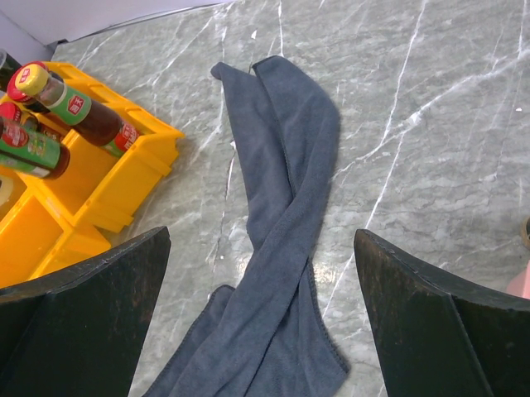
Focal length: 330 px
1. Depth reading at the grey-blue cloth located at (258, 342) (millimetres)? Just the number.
330
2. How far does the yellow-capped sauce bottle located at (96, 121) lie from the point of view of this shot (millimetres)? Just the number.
394
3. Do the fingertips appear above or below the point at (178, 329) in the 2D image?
above
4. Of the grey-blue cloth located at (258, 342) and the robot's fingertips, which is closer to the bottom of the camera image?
the grey-blue cloth located at (258, 342)
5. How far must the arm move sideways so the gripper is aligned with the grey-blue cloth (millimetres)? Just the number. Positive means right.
-7
